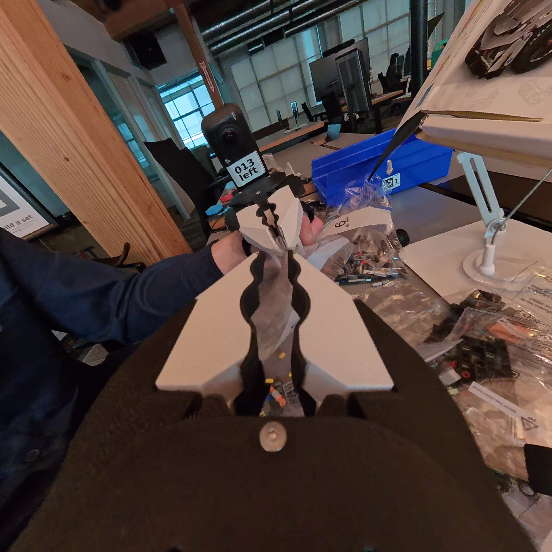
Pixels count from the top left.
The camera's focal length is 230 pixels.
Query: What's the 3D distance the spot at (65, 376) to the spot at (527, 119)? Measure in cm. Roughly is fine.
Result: Approx. 59 centimetres
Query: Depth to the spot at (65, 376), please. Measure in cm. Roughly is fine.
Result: Approx. 35 centimetres
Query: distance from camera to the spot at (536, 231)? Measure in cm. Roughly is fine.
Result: Approx. 31 centimetres
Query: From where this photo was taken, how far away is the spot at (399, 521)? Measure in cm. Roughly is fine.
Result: Approx. 4 centimetres
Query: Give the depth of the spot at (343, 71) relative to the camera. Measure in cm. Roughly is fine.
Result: Approx. 145 centimetres
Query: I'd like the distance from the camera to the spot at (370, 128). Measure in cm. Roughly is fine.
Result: Approx. 425 centimetres
